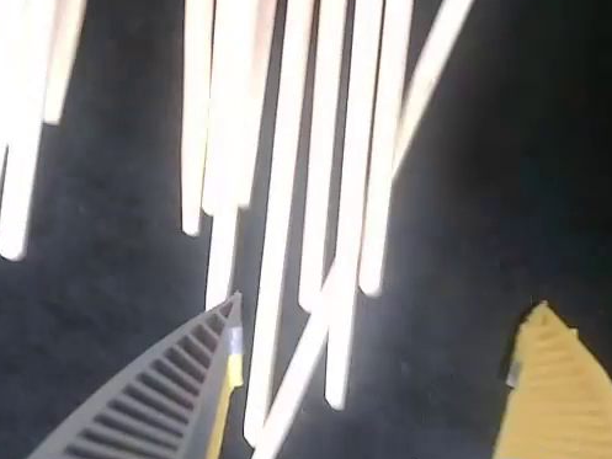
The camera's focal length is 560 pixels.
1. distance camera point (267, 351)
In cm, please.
16.8
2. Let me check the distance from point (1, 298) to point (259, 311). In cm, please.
7.1
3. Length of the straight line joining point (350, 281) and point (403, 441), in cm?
6.3
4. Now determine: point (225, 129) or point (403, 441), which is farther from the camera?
point (403, 441)
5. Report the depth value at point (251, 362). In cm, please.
17.0
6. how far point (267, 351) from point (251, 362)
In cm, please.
0.7
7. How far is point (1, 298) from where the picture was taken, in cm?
15.5
